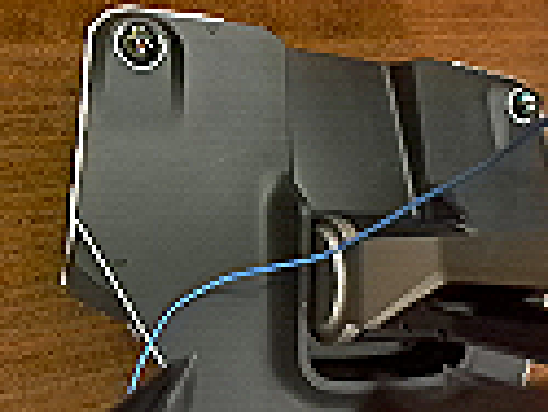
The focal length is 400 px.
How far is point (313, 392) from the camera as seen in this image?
1.327 ft

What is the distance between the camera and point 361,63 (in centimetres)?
59.0

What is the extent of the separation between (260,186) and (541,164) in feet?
1.48

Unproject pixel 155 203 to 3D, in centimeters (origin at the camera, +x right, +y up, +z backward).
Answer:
(-12.0, 0.2, -39.8)

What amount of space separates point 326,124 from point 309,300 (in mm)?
251

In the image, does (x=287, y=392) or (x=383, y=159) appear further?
(x=383, y=159)

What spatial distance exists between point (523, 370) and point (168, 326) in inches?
17.73

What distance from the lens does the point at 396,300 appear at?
1.033 feet

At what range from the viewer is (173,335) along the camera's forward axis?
373 millimetres

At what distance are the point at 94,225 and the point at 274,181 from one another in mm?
191

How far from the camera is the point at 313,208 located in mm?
480

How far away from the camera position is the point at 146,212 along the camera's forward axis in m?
0.39

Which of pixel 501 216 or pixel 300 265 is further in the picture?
pixel 501 216

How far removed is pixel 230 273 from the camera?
0.40 meters

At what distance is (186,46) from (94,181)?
185 mm

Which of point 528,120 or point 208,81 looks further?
point 528,120

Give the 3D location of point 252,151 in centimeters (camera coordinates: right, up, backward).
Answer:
(-2.5, 6.1, -44.2)

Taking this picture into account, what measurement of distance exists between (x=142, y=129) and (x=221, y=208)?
117mm

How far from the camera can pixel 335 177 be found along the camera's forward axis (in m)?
0.51

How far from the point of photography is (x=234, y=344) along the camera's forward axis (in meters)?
0.39

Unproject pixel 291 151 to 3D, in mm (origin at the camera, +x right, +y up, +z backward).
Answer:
(21, 68, -493)
